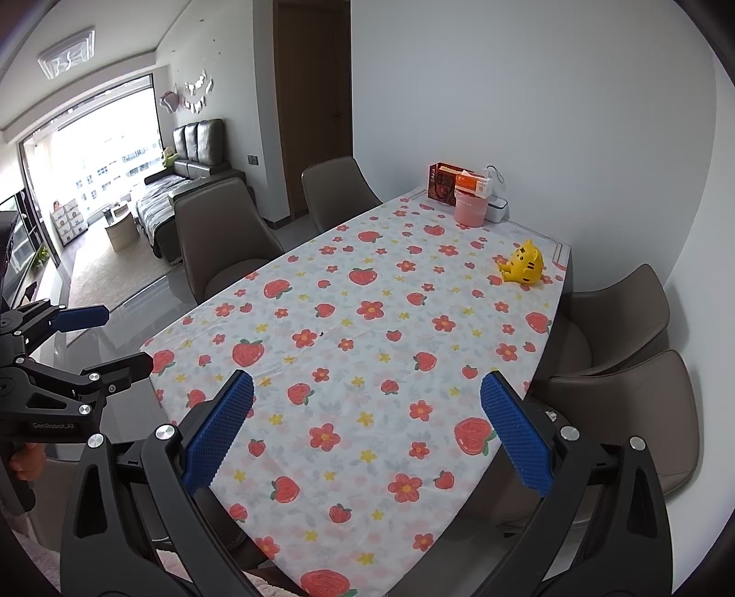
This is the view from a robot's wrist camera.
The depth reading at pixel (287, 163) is 233.4 cm.
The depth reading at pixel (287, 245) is 240.0 cm.
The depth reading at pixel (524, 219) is 105.9 cm.
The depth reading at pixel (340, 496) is 37.0 cm.
